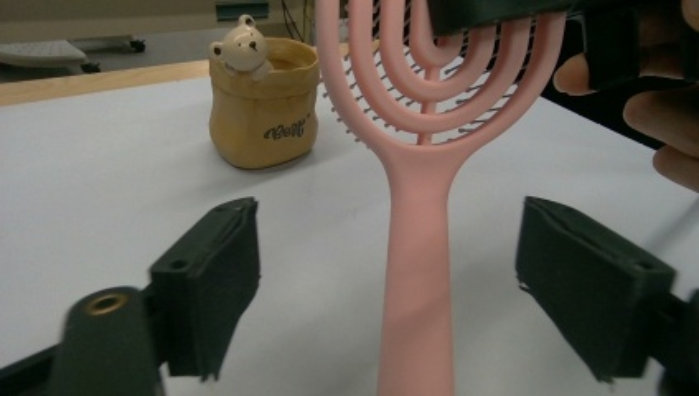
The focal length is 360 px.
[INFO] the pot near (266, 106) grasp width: 72 mm
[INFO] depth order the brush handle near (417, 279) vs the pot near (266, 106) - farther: the pot
